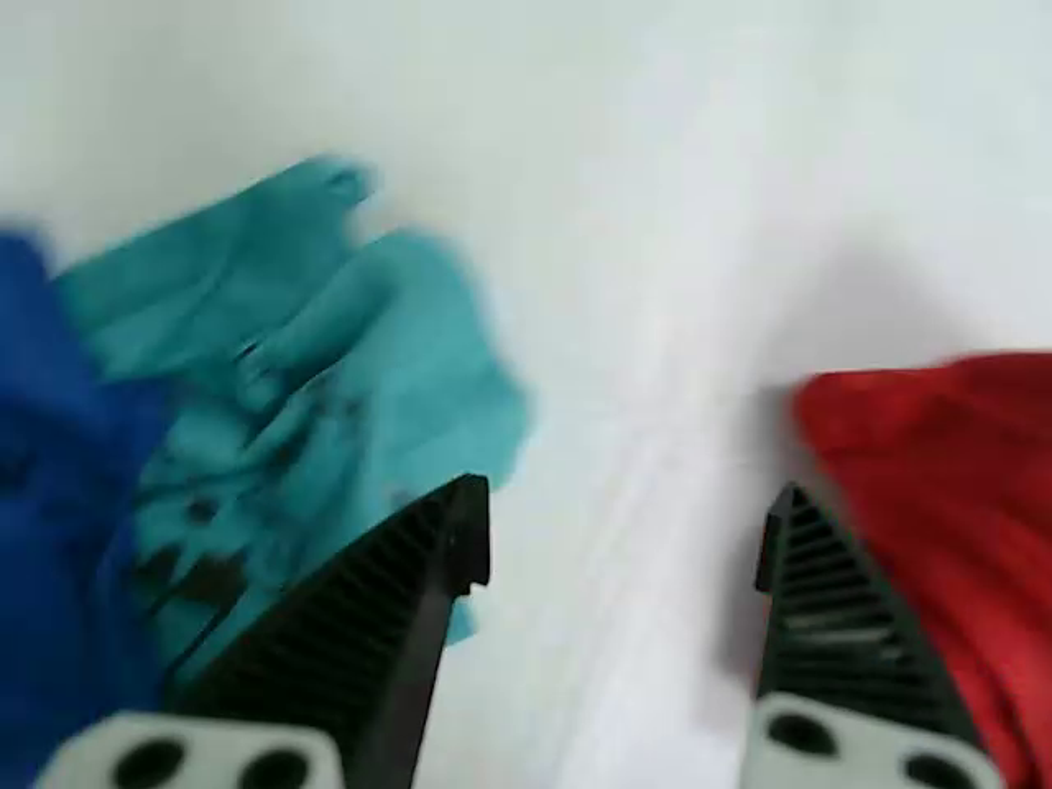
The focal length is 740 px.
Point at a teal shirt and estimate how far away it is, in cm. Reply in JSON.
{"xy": [314, 396], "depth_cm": 22.5}
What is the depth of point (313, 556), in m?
0.23
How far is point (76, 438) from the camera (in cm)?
23.8
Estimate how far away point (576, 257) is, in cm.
25.9
